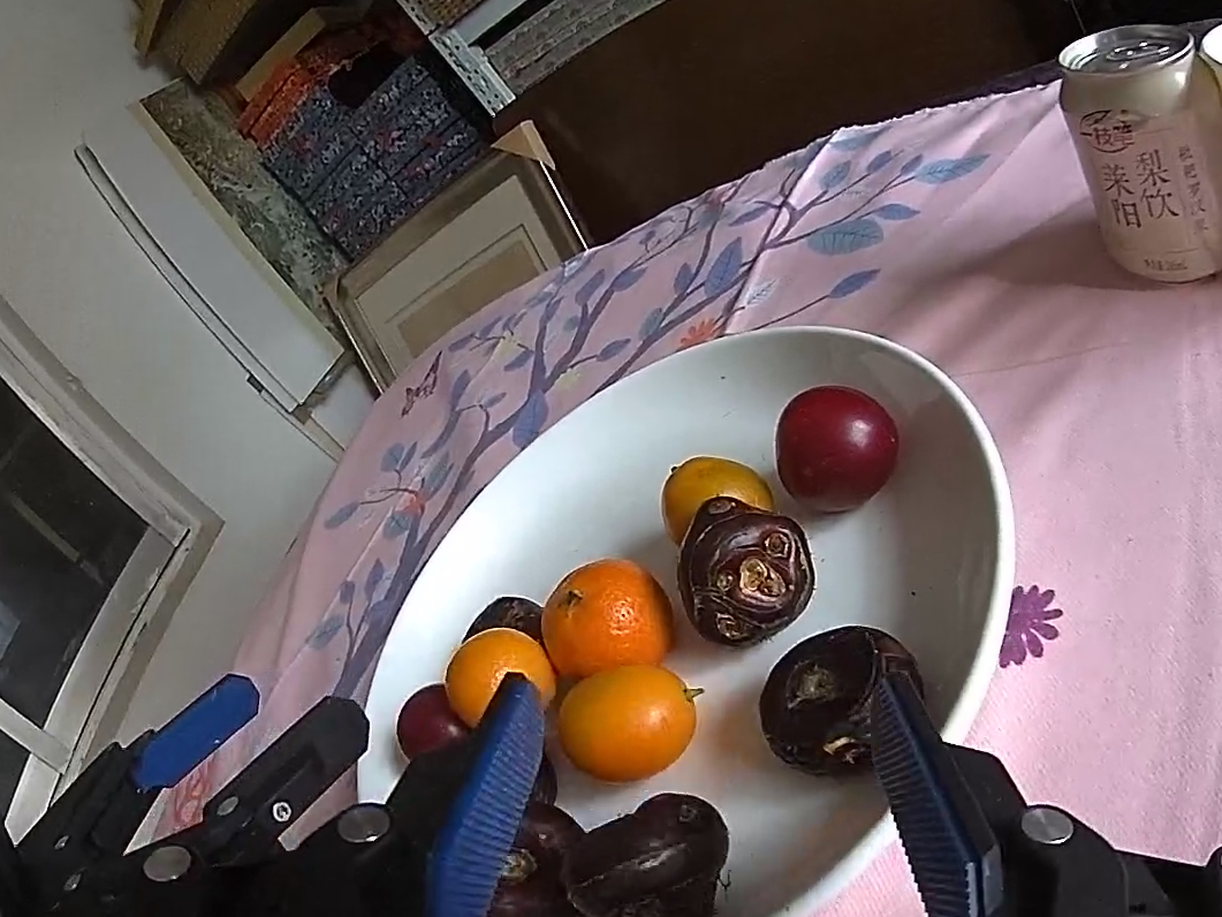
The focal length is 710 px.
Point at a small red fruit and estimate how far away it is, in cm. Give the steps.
Pixel: (835, 437)
Endpoints: (837, 386), (837, 510)
Span in pixels = 510 − 386 = 124 px
Physical span ≈ 4.0 cm
Depth = focal length × physical span / span in pixels = 710 × 4.0 / 124 = 22.9 cm
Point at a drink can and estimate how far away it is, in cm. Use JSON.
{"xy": [1143, 110], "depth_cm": 17.6}
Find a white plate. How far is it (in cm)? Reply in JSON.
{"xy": [919, 567], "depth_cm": 20.3}
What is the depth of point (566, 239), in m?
1.128
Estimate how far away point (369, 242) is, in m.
1.402
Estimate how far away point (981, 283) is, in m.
0.283
